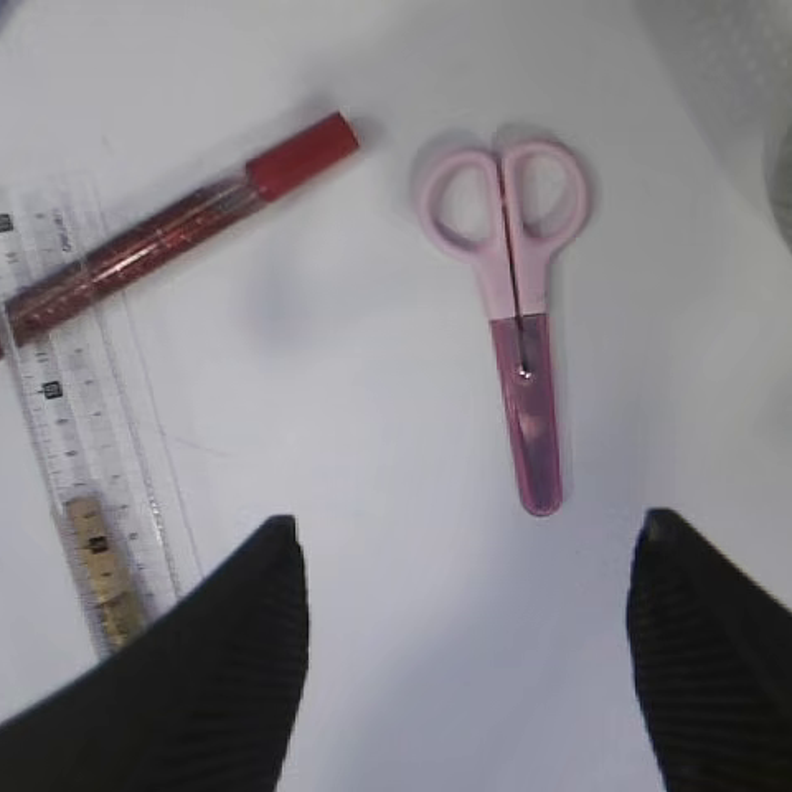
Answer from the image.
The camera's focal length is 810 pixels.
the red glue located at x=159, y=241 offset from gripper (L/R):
8.8 centimeters left
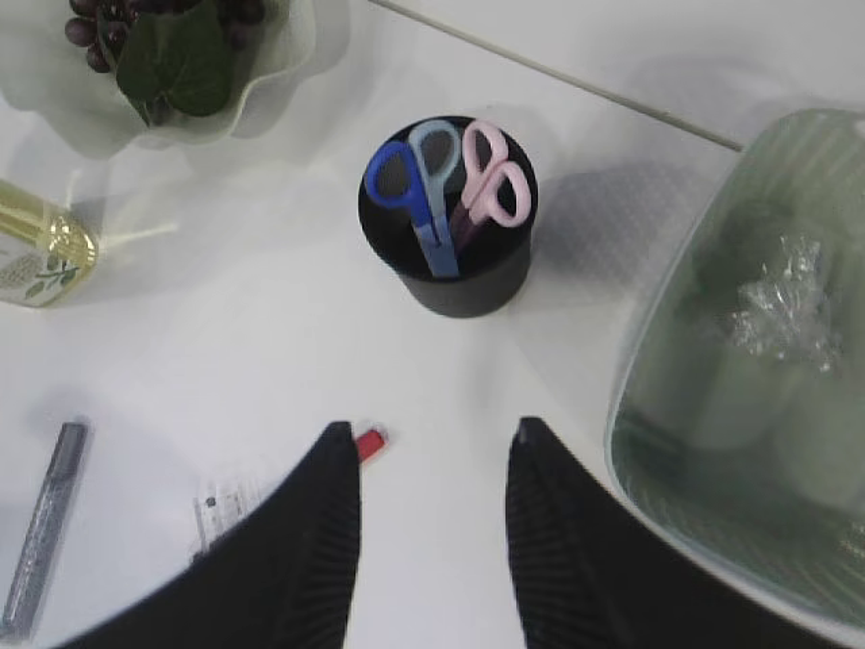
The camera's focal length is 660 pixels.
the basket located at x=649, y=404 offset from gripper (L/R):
12.5 centimeters right
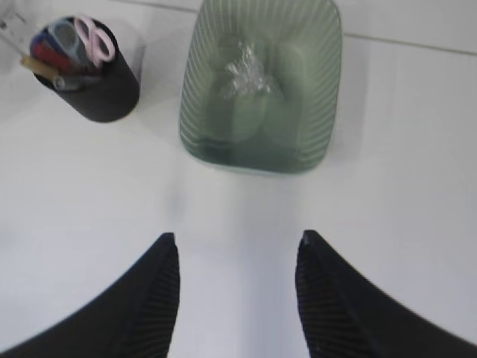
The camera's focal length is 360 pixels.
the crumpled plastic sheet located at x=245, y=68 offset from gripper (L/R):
1.8 centimeters right
